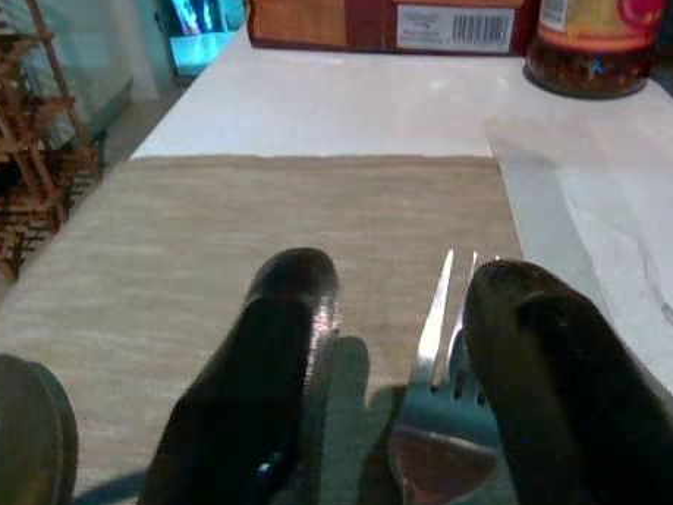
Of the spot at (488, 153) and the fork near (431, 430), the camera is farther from the spot at (488, 153).
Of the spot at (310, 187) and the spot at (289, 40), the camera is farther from the spot at (289, 40).
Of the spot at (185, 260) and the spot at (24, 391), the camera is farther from the spot at (185, 260).
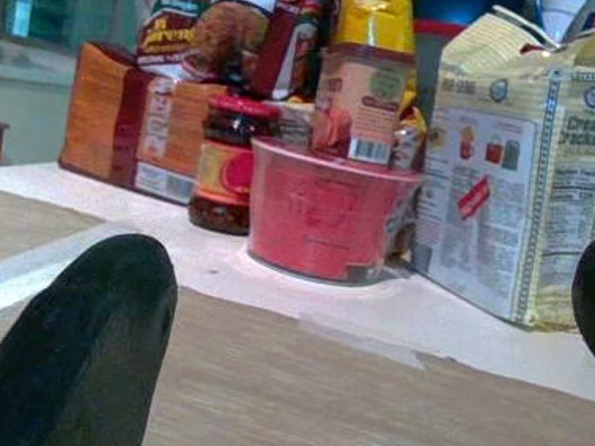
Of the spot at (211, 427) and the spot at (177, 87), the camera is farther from the spot at (177, 87).
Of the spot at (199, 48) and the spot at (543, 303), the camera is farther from the spot at (199, 48).
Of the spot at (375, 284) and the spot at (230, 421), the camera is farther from the spot at (375, 284).
